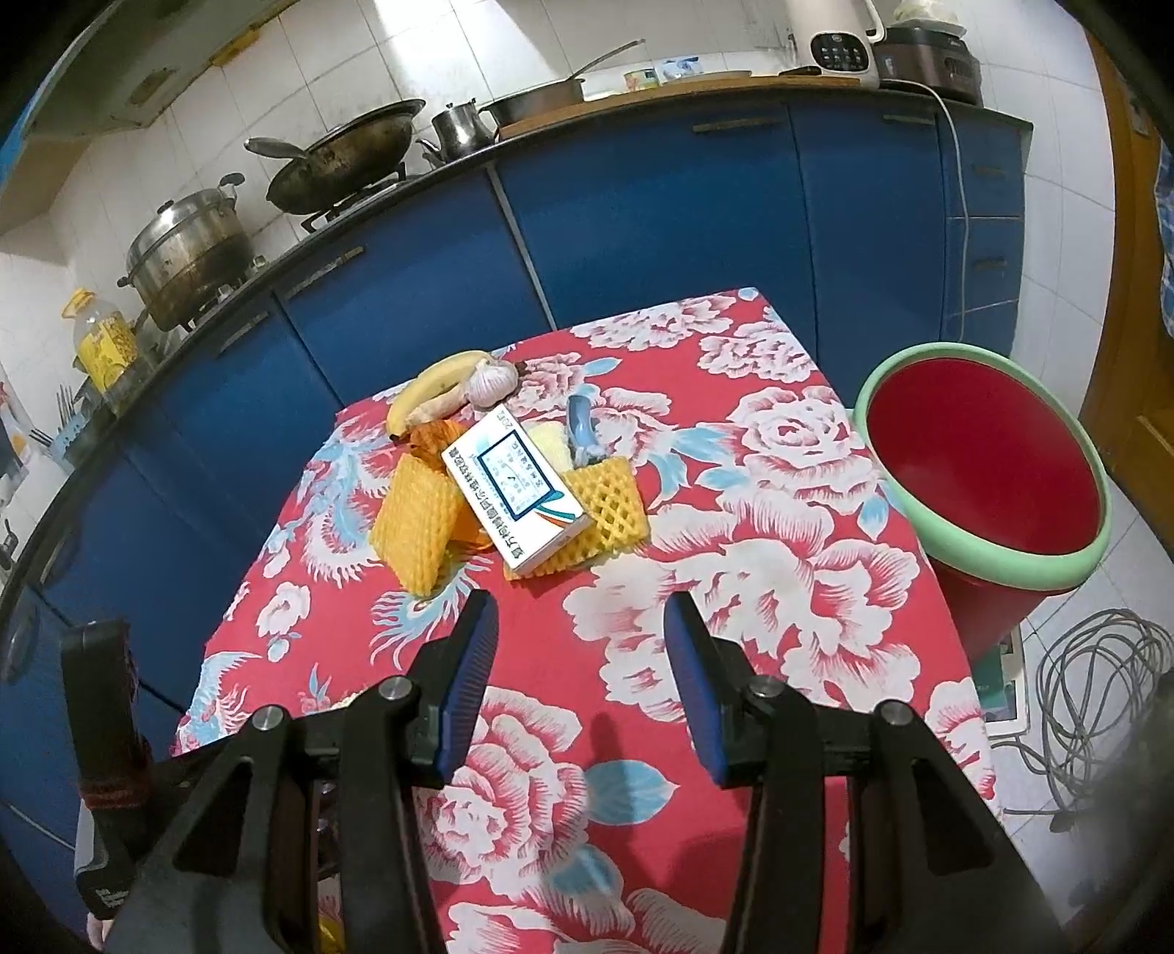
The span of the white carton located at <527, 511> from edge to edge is 1.9 inches.
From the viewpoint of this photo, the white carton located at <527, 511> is 9.4 inches away.
